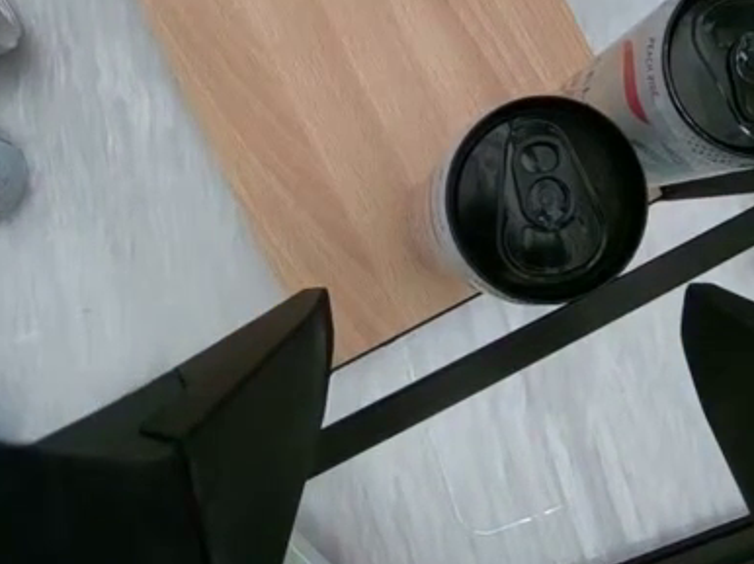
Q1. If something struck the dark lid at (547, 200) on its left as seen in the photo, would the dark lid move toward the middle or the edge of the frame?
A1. the edge

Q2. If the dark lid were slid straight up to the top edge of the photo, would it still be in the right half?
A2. yes

